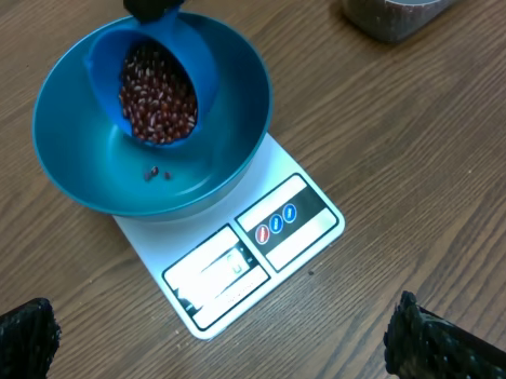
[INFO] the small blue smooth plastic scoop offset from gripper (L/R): 39 mm left
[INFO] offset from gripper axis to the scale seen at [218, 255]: 7 mm left; 94 mm down
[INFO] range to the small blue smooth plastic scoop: 227 mm
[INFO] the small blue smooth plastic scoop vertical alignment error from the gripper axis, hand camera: 68 mm up
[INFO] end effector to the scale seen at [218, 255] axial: 160 mm
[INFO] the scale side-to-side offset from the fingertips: 7 mm left
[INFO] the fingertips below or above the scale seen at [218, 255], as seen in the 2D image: below
